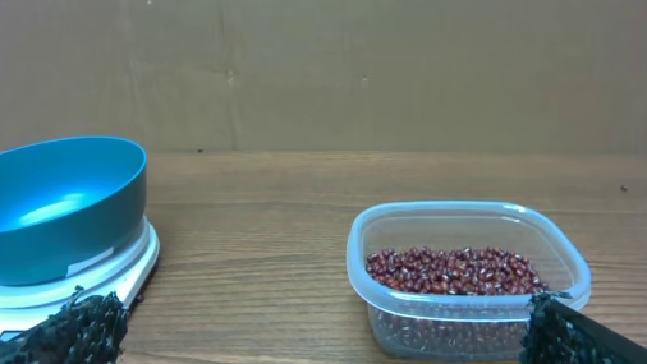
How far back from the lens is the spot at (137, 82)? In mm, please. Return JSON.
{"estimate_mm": 602}

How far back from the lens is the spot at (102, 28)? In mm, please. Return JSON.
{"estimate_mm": 569}

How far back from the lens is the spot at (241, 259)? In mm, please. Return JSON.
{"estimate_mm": 408}

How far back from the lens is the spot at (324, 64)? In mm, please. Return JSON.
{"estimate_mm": 572}

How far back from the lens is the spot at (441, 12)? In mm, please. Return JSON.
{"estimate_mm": 529}

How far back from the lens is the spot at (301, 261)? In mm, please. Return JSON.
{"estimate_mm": 403}

